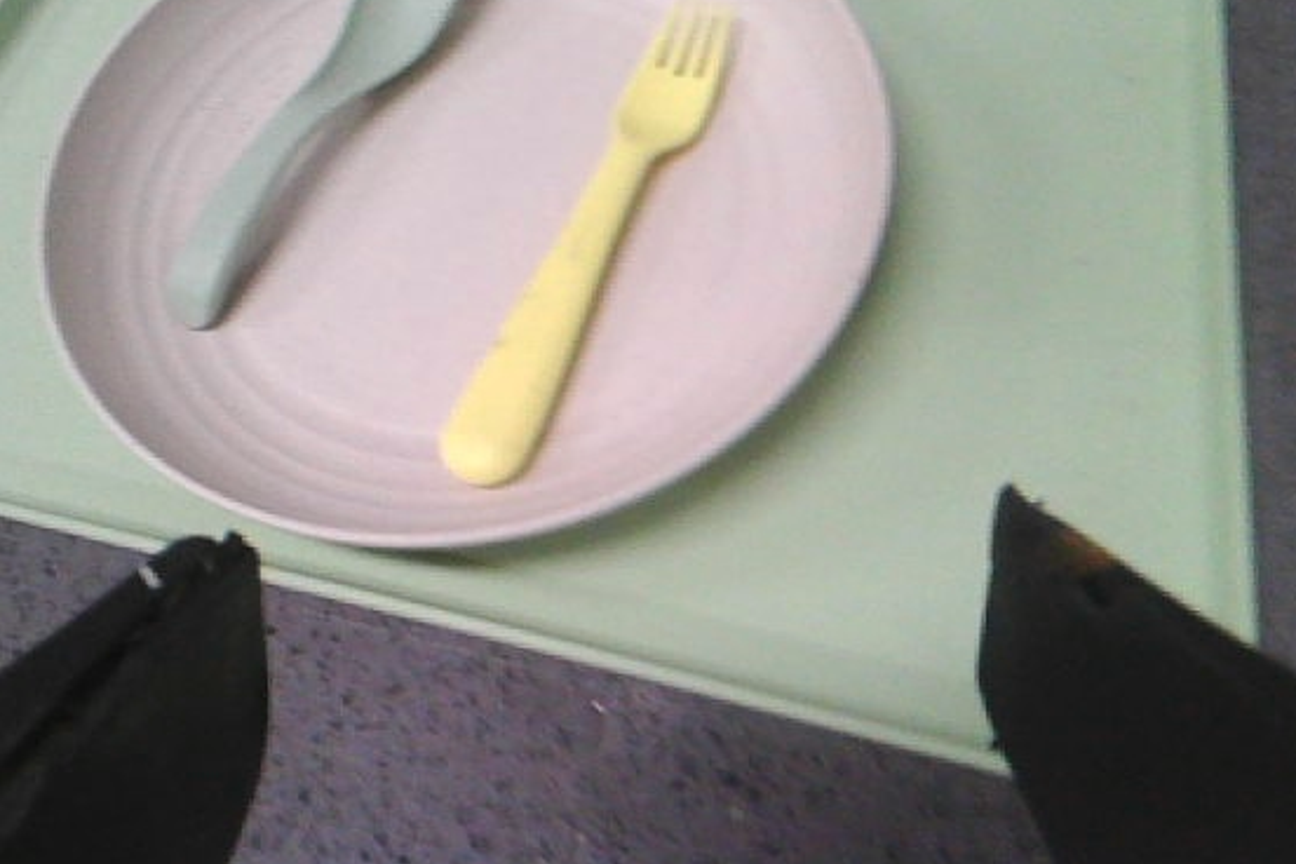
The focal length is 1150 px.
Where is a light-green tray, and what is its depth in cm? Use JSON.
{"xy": [1045, 334], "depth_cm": 29.1}
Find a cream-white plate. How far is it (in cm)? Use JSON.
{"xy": [299, 414], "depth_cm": 30.2}
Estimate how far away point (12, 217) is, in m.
0.352
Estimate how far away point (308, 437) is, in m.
0.298
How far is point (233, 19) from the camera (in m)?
0.363
